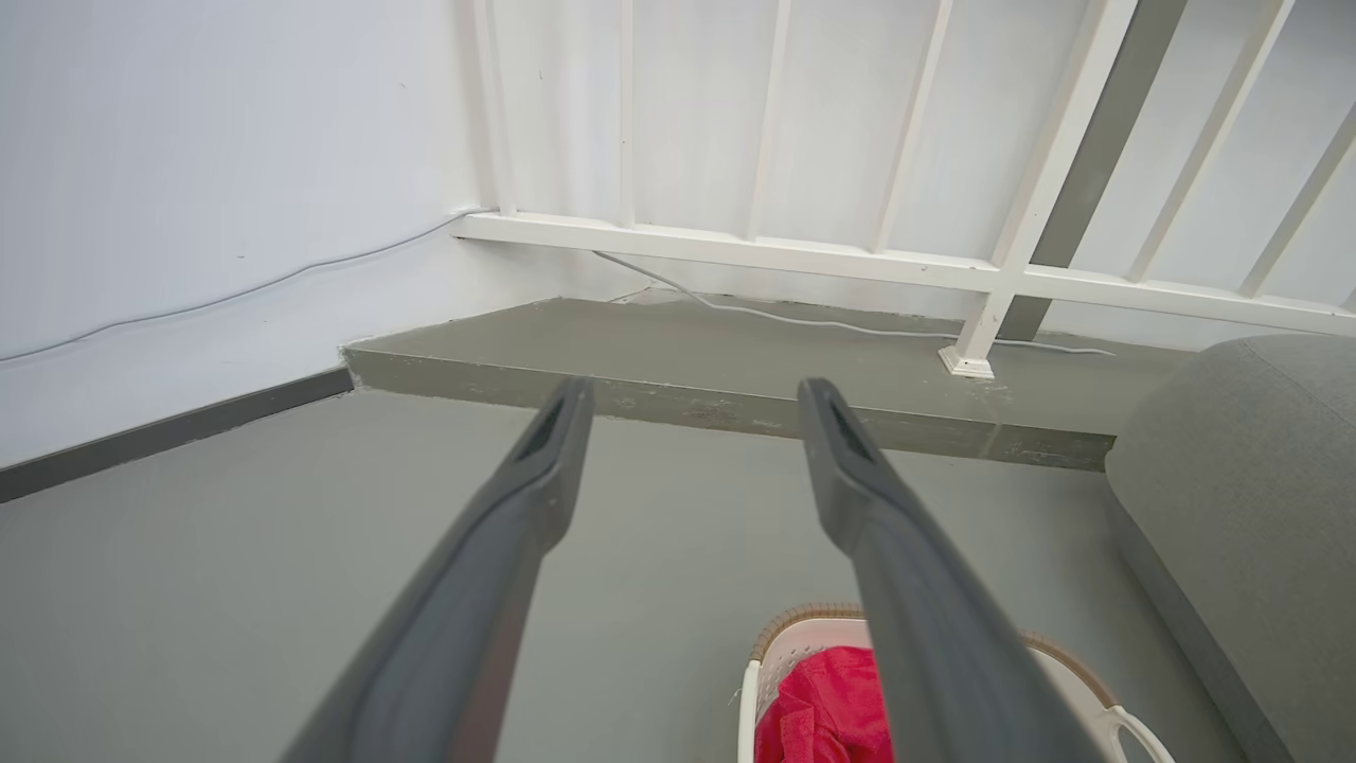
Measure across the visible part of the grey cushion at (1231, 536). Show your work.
Real size ≈ 36.3 cm
Edges: (1231, 342), (1231, 726)
Size in pixels = 726 - 342 = 384 px
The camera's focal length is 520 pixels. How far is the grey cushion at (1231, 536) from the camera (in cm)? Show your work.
Depth = focal length · real size / size in pixels = 520 · 36.3 / 384 = 49.2 cm
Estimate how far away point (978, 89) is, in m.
0.736
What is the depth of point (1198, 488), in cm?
48.4
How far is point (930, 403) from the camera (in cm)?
77.1
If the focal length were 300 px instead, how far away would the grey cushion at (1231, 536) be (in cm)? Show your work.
Depth = focal length · real size / size in pixels = 300 · 36.3 / 384 = 28.4 cm
